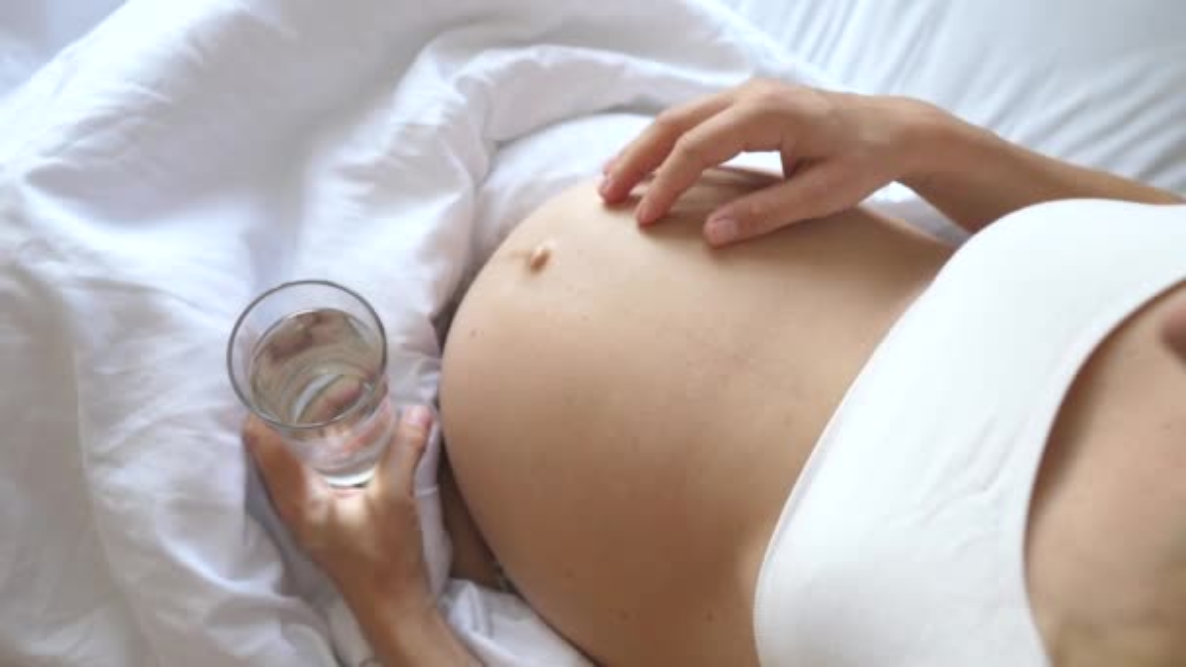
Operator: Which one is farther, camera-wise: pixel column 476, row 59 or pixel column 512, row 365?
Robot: pixel column 476, row 59
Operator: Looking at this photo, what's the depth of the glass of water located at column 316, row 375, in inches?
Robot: 21.1 inches
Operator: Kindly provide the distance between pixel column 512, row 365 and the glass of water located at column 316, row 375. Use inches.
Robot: 3.7 inches
